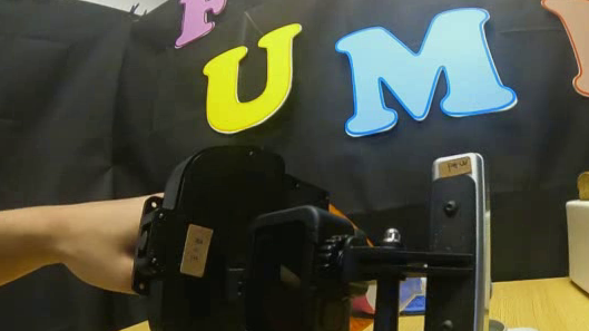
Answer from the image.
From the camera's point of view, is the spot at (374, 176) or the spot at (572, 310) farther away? the spot at (374, 176)
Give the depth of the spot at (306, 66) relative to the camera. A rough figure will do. 81 centimetres
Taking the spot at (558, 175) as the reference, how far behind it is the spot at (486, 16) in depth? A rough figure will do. 11 centimetres
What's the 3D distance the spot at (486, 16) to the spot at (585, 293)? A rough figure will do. 65 centimetres
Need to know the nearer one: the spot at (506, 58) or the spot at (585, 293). the spot at (585, 293)
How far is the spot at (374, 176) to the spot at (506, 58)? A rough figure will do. 39 centimetres
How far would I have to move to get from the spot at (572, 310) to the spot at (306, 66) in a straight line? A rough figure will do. 75 centimetres
